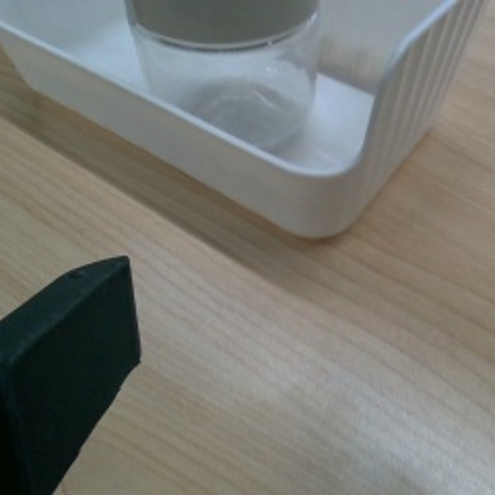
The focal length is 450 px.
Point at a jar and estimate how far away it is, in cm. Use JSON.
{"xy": [227, 50], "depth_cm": 16.5}
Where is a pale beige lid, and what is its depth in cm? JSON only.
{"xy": [201, 23], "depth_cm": 15.6}
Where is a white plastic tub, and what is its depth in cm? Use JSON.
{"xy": [60, 58], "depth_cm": 19.5}
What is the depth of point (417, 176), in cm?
22.7
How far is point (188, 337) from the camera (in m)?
0.172
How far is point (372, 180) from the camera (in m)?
0.182
